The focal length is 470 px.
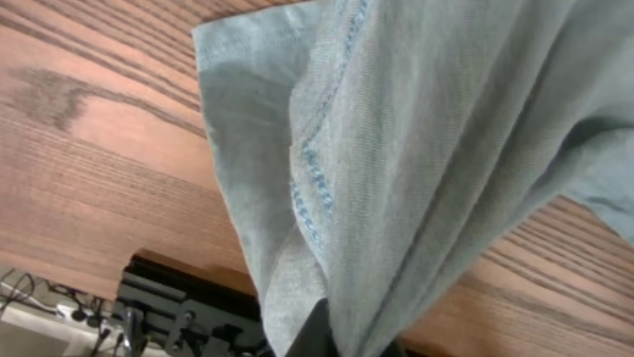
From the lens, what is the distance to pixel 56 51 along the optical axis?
0.30 metres

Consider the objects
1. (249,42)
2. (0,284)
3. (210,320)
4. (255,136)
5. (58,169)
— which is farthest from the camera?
(0,284)

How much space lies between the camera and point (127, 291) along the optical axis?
376 millimetres

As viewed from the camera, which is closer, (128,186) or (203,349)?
(128,186)

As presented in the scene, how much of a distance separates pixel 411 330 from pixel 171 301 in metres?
0.20

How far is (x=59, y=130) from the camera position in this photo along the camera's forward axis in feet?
1.09

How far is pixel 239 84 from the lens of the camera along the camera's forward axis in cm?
30.0

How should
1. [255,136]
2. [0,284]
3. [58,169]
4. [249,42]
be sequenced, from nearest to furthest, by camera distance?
[249,42], [255,136], [58,169], [0,284]

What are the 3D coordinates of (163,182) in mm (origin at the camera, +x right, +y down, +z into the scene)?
(-110, 2, 345)

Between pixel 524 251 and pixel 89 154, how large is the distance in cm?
32.5

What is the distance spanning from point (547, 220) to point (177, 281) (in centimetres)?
28.5

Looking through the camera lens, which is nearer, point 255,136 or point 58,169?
point 255,136

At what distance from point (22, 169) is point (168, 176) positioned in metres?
0.11

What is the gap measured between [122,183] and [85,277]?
0.10 m

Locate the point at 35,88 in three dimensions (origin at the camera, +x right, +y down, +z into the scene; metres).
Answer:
(-0.185, -0.060, 0.318)

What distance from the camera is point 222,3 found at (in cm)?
27.9

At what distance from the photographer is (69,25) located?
0.29 meters

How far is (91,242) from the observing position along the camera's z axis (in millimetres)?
378

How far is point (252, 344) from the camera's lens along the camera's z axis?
15.03 inches

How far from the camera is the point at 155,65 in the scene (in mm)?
302

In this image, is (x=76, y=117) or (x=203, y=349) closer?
(x=76, y=117)

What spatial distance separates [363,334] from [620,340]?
41.1 cm

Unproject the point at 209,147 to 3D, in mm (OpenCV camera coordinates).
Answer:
(-74, -22, 327)
